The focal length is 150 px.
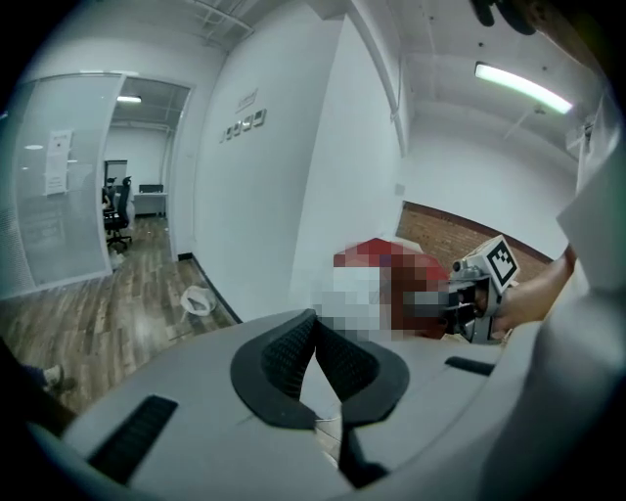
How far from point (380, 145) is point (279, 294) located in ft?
4.289

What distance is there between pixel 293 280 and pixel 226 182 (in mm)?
798

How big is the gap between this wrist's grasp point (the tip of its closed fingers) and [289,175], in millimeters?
558

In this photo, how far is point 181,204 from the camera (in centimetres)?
145.9

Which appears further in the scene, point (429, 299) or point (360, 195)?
point (360, 195)

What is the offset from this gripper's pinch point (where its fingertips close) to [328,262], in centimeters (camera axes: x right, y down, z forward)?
(8.0, 3.9, 75.8)

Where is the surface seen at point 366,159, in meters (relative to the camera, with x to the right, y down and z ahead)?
(0.349, -0.575, 0.859)

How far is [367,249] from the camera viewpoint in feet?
3.983

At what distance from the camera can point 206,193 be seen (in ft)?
3.653

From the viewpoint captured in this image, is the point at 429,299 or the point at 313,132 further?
the point at 313,132

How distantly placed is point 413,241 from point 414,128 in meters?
2.077

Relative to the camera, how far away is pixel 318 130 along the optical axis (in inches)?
17.60

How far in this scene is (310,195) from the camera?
539 mm

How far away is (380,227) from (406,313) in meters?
1.902

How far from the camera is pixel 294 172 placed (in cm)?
52.5

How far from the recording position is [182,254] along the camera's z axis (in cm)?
165.5

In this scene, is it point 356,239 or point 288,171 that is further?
point 356,239

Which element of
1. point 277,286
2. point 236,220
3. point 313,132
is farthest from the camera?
point 236,220

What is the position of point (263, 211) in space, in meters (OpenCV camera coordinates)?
(-0.232, -0.166, 0.661)

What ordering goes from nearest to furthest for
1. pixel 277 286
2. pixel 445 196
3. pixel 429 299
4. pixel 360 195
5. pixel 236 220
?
pixel 429 299 → pixel 277 286 → pixel 236 220 → pixel 360 195 → pixel 445 196

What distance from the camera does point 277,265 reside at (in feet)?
2.151

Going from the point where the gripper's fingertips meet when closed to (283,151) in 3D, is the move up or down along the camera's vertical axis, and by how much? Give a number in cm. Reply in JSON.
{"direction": "up", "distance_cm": 45.3}

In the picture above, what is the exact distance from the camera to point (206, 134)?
1.091 meters

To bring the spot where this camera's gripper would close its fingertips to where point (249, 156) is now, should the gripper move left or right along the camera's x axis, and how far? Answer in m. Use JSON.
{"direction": "left", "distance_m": 0.346}

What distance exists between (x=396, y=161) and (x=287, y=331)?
7.723ft

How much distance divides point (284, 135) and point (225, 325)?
135.0 centimetres

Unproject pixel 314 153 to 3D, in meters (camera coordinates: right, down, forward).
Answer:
(0.004, -0.337, 0.476)
